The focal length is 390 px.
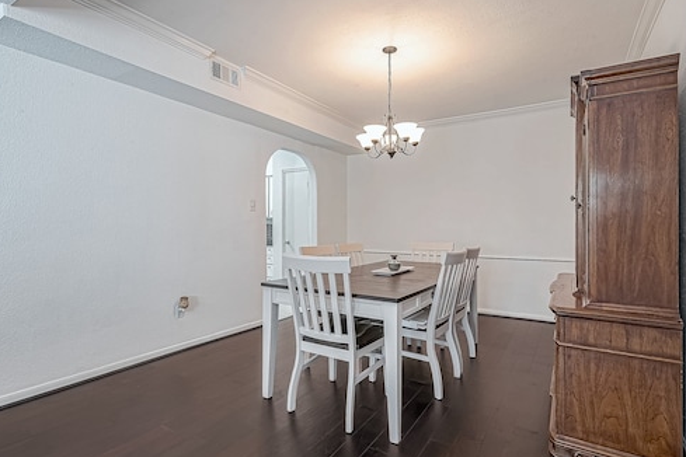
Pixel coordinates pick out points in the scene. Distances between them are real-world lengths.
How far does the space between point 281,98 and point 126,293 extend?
2351 millimetres

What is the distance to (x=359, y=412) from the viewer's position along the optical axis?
7.78 feet

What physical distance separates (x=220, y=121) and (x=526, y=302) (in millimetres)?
3968

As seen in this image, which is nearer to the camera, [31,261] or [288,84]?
[31,261]

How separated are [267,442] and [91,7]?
2.82 m

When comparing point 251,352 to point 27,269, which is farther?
point 251,352

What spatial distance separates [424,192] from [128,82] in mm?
3651

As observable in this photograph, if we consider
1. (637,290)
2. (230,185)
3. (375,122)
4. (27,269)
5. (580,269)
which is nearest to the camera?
(637,290)

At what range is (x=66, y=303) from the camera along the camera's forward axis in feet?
8.95

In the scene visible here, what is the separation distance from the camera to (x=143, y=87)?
3.16 m

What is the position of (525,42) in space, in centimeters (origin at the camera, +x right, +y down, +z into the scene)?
(139, -142, 303)

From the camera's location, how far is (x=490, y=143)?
16.0 ft

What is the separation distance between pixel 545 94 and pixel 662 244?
3.00m

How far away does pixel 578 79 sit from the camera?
2.03 meters

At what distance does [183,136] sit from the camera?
3545 millimetres

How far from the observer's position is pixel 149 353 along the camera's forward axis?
10.6ft

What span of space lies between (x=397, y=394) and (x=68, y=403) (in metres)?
2.10

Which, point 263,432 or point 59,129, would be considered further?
point 59,129

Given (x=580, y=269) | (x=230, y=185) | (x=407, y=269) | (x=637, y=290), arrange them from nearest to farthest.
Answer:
1. (x=637, y=290)
2. (x=580, y=269)
3. (x=407, y=269)
4. (x=230, y=185)

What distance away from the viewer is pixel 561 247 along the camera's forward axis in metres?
4.45

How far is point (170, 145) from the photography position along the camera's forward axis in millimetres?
3438

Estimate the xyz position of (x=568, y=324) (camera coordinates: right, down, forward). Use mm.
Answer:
(1058, 452, 1836)

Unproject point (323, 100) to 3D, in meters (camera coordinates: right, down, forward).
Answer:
(-0.22, -1.43, 4.40)
